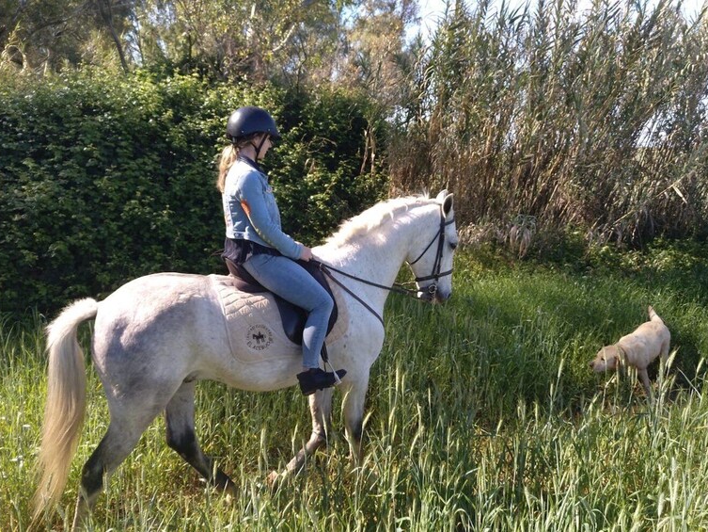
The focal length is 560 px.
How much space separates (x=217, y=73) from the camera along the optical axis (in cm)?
1022

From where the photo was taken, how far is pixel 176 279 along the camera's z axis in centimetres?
322

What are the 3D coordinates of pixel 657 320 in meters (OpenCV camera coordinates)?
(3.22, 0.58, 5.87)

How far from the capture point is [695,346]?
20.5ft

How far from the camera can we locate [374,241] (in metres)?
3.89

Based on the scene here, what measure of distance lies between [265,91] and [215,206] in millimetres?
2721

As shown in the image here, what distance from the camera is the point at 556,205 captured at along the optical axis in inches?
346

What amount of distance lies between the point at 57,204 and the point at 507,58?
676 cm

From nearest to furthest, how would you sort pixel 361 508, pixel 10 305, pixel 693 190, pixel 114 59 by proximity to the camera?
pixel 361 508 → pixel 10 305 → pixel 693 190 → pixel 114 59

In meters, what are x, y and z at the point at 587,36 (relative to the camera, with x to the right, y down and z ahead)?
(3.58, -3.53, 8.51)

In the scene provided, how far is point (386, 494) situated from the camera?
8.86ft

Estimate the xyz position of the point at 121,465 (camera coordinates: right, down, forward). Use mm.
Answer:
(-1258, 1079, 3012)

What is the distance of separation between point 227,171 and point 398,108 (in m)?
6.56

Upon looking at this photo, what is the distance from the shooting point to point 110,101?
770cm

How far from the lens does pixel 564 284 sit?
7.36 meters

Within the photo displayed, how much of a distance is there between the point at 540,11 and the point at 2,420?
8.60m

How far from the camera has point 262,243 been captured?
321 centimetres

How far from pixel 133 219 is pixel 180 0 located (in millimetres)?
6345

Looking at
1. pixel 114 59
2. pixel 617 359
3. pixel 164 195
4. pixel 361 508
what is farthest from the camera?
pixel 114 59

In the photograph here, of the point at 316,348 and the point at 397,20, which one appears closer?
the point at 316,348

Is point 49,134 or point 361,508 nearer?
point 361,508

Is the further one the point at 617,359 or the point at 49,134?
the point at 49,134

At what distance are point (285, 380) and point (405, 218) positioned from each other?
1417 mm
